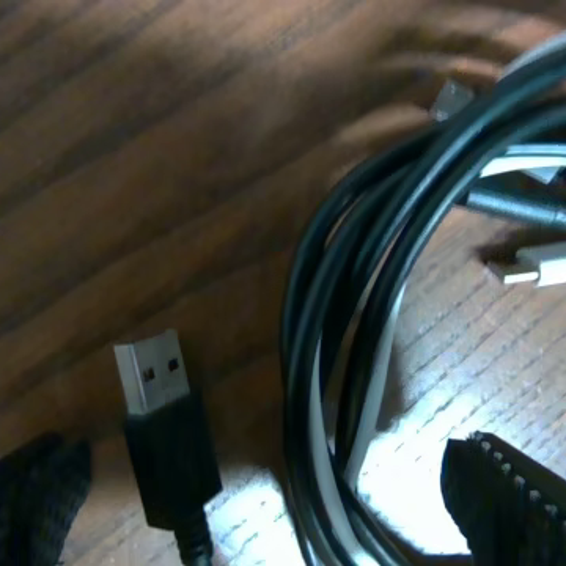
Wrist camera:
For alignment with the black USB plug, the direction of travel is left.
Seen from the camera, the black USB plug lies at a depth of 9 centimetres.
